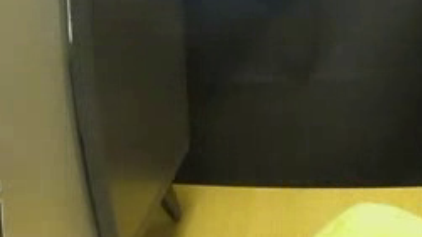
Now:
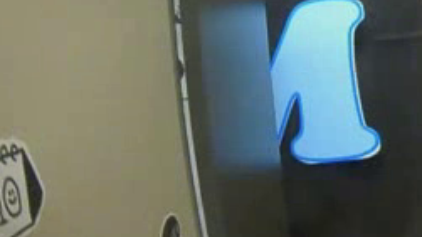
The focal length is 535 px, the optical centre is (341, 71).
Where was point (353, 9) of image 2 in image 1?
out of view
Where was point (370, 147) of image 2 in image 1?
out of view
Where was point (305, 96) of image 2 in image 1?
out of view
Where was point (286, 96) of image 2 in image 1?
out of view
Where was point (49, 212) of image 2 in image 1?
out of view
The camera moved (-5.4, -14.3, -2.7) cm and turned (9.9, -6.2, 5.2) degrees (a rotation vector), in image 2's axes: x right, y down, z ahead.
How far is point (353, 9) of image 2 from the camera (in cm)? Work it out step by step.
Match in image 1: out of view, so can't triangulate
Estimated depth ≈ 79.4 cm
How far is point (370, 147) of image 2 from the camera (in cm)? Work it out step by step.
Match in image 1: out of view, so can't triangulate
Estimated depth ≈ 76.8 cm
